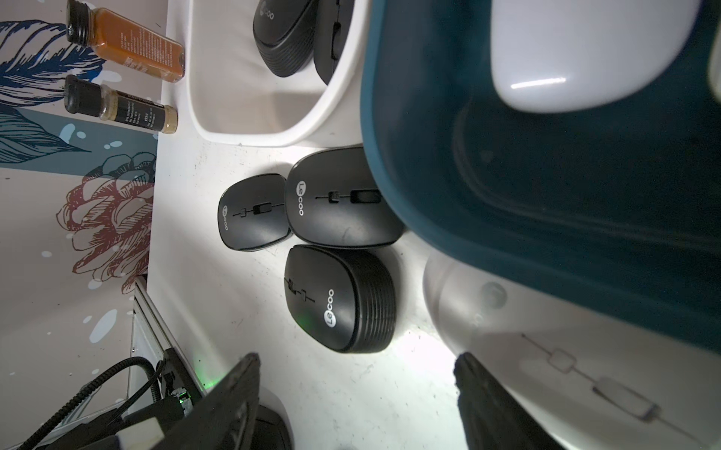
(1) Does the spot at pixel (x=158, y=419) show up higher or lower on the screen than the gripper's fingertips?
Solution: In the photo, the spot at pixel (x=158, y=419) appears lower than the gripper's fingertips.
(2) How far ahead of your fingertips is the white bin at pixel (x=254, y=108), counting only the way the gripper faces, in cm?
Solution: The white bin at pixel (x=254, y=108): 16.3 cm.
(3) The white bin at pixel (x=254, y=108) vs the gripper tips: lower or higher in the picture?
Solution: In the picture, the white bin at pixel (x=254, y=108) appears higher than the gripper tips.
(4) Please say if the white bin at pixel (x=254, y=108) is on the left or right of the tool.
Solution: Pretty sure it's left.
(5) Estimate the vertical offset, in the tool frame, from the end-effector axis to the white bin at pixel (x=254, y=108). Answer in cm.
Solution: Move the gripper 7.3 cm up.
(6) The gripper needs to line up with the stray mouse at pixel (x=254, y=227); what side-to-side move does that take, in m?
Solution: 0.087 m left or so.
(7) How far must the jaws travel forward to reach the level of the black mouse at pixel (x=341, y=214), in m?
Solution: 0.070 m along the approach axis.
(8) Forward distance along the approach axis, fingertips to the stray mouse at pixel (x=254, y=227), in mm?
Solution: Approximately 120 mm.
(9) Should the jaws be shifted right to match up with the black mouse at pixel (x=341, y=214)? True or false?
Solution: false
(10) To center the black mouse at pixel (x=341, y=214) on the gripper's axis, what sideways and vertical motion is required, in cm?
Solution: You'd move 1.0 cm left and 2.6 cm up.
